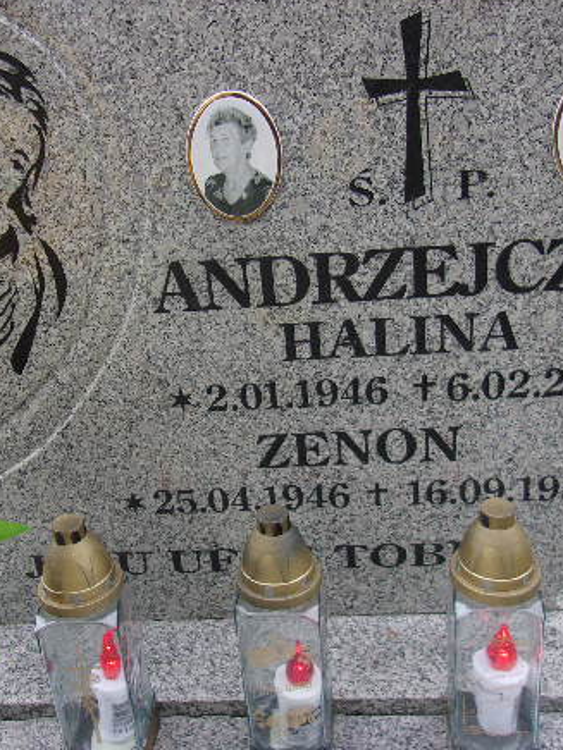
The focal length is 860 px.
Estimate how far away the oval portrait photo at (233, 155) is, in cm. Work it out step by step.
Opposite edges: (233, 90), (233, 220)
Physical size: about 14.7 cm
Apparent size = 220 - 90 = 130 px
Depth = focal length * physical size / apparent size = 860 * 14.7 / 130 = 97.2 cm
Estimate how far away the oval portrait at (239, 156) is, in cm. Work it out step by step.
Opposite edges: (233, 90), (233, 220)
Physical size: about 14.7 cm
Apparent size = 220 - 90 = 130 px
Depth = focal length * physical size / apparent size = 860 * 14.7 / 130 = 97.2 cm
